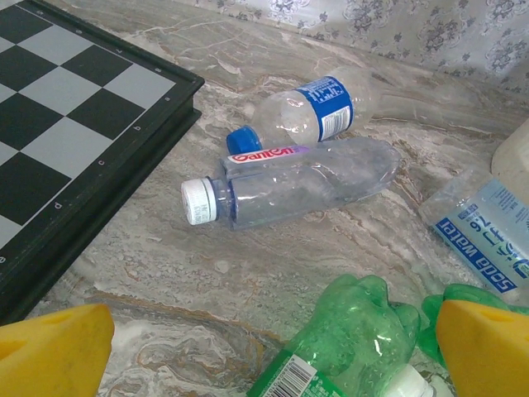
**In a y-up frame laid over the photo, is the y component of the offset vector from the green bottle located at (353, 349) toward the blue cap located at (243, 141) negative or positive?**
positive

**Cutting the photo along a vertical line between the green bottle located at (353, 349) and the blue cap located at (243, 141), which half, right or left, would the blue cap located at (243, 141) end up in?**
left

**To swap the blue cap located at (243, 141) and the green bottle located at (353, 349), which way should someone at the camera slide the blue cap located at (243, 141), left or right?**
right

**Is the claim 'the green bottle located at (353, 349) is nearer the camera than the blue cap located at (243, 141)' true?**
yes

